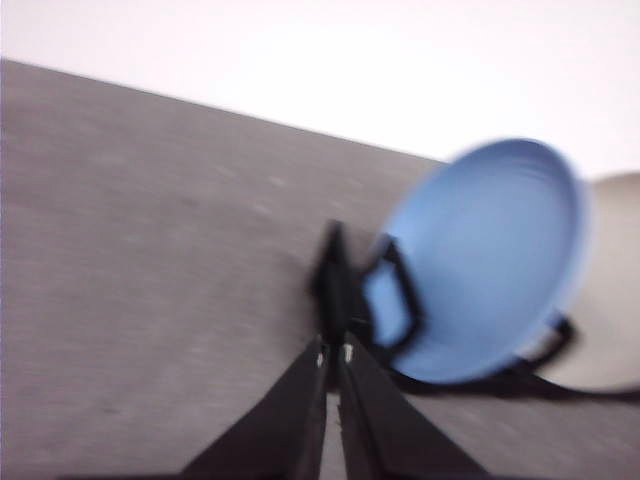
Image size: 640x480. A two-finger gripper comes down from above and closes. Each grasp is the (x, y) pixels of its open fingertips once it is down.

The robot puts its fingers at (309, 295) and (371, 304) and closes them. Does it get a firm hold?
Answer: Yes

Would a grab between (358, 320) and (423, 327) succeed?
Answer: No

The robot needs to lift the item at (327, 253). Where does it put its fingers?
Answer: [[305, 286], [370, 295]]

